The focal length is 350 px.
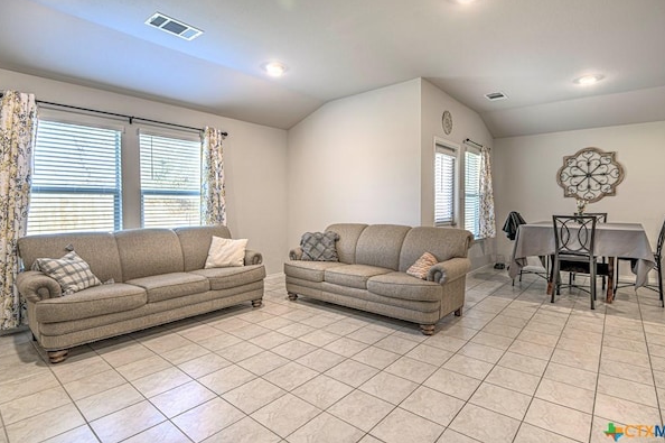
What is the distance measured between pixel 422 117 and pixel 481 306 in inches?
94.7

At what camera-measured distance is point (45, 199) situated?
11.9 ft

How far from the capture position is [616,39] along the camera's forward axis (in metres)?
3.31

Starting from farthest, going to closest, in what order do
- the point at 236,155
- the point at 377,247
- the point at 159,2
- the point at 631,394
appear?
the point at 236,155
the point at 377,247
the point at 159,2
the point at 631,394

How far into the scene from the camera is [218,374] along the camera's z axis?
8.47 feet

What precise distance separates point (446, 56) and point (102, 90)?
379 cm

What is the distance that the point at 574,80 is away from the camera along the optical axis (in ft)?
14.3

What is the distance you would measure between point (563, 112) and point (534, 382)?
4770 millimetres

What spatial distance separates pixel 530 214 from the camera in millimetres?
6512

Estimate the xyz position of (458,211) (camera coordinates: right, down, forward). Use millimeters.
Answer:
(1995, -161, 5525)

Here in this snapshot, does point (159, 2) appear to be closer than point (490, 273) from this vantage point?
Yes

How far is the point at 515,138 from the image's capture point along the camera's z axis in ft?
21.6

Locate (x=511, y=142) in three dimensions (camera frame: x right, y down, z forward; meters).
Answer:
(3.43, -1.50, 6.66)

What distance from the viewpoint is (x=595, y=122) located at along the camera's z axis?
558cm

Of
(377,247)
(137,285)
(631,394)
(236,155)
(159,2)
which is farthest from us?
(236,155)

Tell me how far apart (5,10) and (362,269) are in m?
3.85

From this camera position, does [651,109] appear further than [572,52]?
Yes

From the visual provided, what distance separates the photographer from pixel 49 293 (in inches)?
111

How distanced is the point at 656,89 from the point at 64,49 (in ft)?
22.4

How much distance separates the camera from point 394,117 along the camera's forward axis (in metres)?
4.61

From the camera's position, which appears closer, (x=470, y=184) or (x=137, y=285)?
(x=137, y=285)

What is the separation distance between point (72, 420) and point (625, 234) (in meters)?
5.29

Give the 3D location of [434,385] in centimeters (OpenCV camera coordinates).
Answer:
(69, 109, 236)
